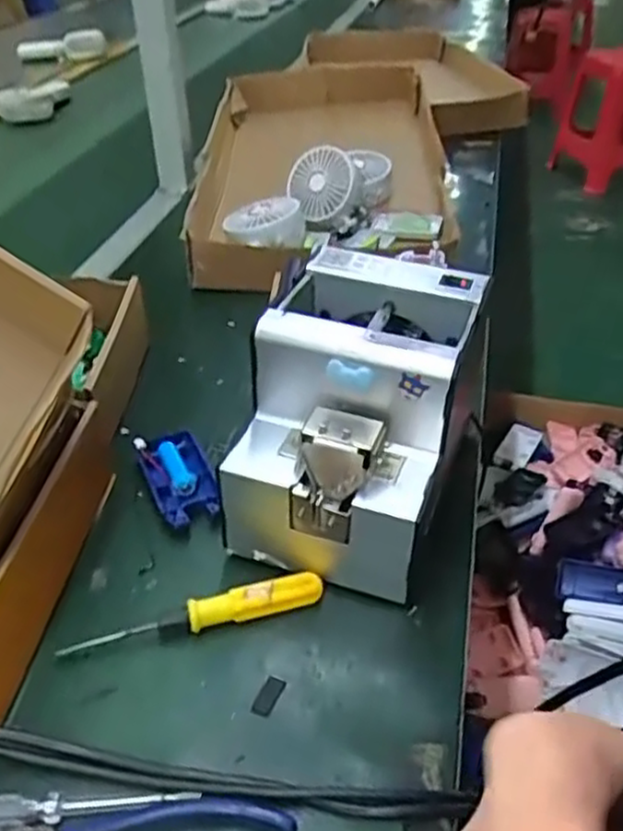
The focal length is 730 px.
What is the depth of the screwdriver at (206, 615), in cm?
44.2
